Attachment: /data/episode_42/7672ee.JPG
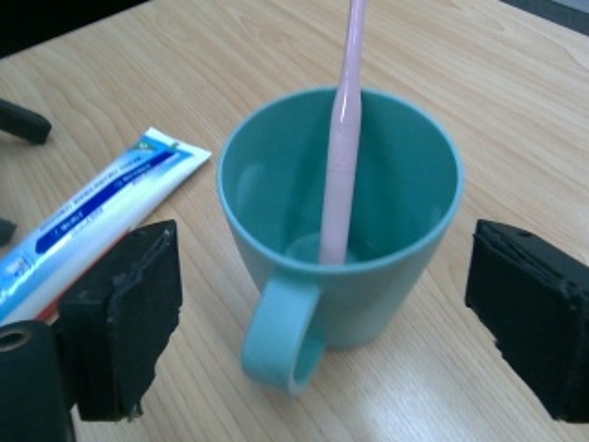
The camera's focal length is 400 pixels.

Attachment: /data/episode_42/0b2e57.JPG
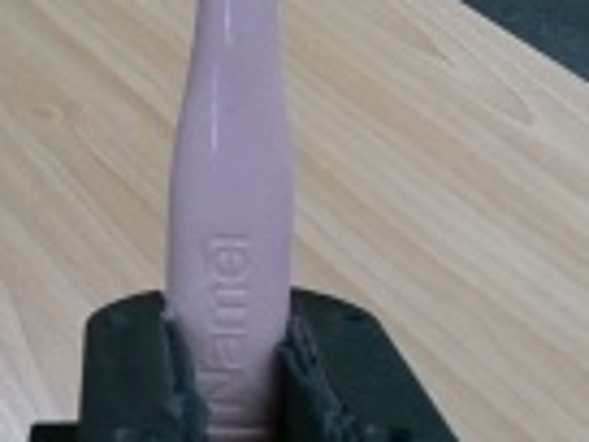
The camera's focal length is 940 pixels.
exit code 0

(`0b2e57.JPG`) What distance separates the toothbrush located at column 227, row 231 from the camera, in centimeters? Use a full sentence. From where the picture was taken, the toothbrush located at column 227, row 231 is about 9.3cm away.
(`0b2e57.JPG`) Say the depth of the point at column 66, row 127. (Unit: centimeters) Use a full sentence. The point at column 66, row 127 has a depth from the camera of 38.4cm.
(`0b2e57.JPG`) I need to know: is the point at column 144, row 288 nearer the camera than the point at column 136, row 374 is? No.
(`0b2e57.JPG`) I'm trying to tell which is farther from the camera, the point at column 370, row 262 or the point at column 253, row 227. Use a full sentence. Of the pair the point at column 370, row 262 and the point at column 253, row 227, the one farther out is the point at column 370, row 262.
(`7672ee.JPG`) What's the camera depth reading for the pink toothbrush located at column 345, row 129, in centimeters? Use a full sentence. The picture puts the pink toothbrush located at column 345, row 129 at a depth of 16.1cm.
